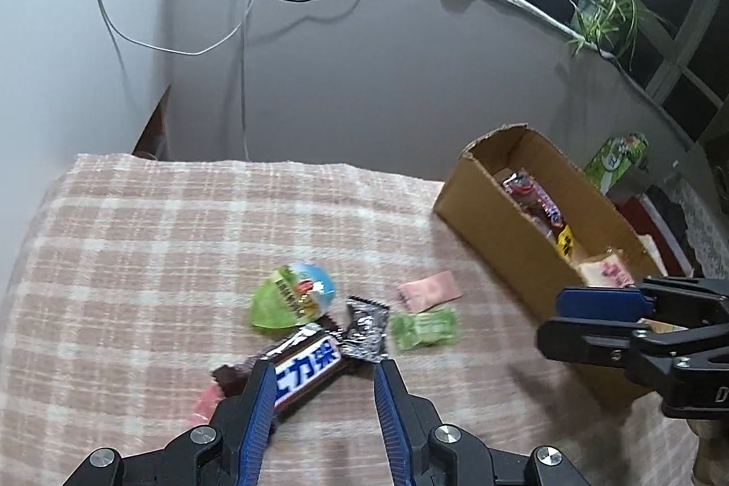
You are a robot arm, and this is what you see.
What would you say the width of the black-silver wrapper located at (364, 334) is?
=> roughly 2.3 cm
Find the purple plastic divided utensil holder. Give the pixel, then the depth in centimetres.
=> This photo doesn't show any purple plastic divided utensil holder.
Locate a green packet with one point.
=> (425, 330)
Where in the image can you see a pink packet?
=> (430, 288)
